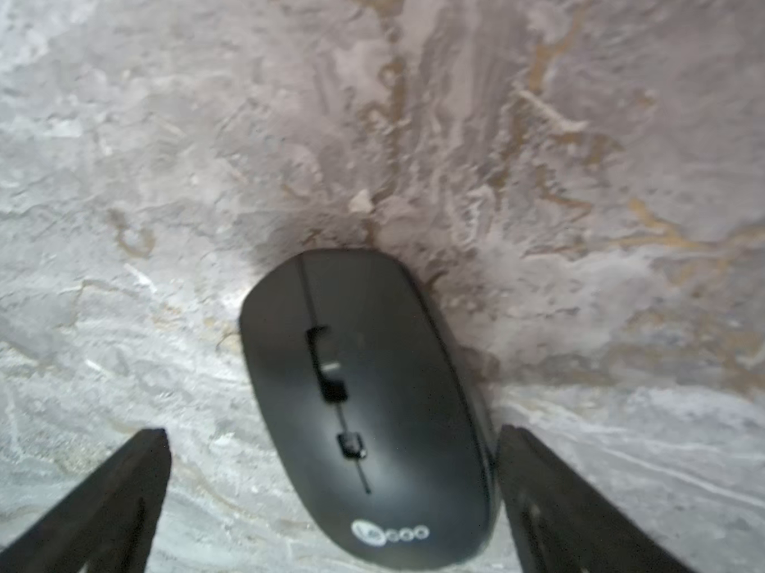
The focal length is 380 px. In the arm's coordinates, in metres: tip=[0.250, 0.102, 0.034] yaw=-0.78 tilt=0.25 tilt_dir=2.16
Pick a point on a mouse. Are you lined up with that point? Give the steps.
Mouse: pixel (374, 412)
Where the gripper would land: (338, 448)
Error right in the image ≈ 0.008 m
Error up in the image ≈ 0.013 m
Image right, in the arm's axes = (cos(yaw), sin(yaw)) = (cos(-0.78), sin(-0.78)) = (0.711, -0.703)
Image up, in the arm's axes = (-sin(yaw), cos(yaw)) = (0.703, 0.711)
Move = error right × image right + error up × image up = 0.008 × (0.711, -0.703) + 0.013 × (0.703, 0.711) = (0.015, 0.004) m
New position = tip + move = (0.250, 0.102) + (0.015, 0.004) = (0.265, 0.106) m
Length of the move = √(0.015² + 0.004²) = 0.016 m
Lined up (within 0.02 m)? 0.016 < 0.02, so yes
